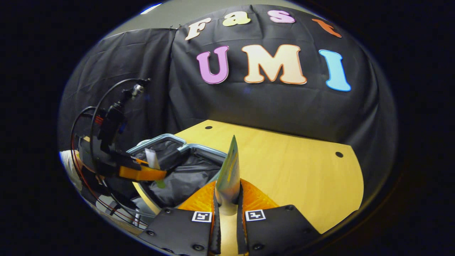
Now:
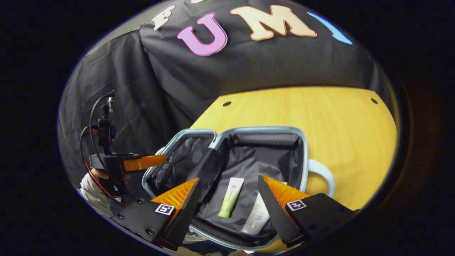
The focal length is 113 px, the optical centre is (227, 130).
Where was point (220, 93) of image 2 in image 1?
[209, 117]
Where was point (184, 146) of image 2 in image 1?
[163, 144]
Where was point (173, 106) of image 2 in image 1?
[170, 112]
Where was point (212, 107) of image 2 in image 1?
[197, 125]
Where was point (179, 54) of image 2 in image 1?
[191, 73]
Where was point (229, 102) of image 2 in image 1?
[211, 126]
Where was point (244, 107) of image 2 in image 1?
[217, 134]
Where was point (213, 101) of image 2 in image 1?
[201, 121]
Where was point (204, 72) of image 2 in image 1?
[203, 96]
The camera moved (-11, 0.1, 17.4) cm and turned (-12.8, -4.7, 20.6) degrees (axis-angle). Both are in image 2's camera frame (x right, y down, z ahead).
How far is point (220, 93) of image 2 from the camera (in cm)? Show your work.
Match in image 1: (209, 117)
Lens distortion: too large to triangulate
Estimated depth ≈ 70.6 cm
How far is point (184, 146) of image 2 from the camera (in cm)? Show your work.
Match in image 1: (163, 144)
Lens distortion: too large to triangulate
Estimated depth ≈ 44.6 cm
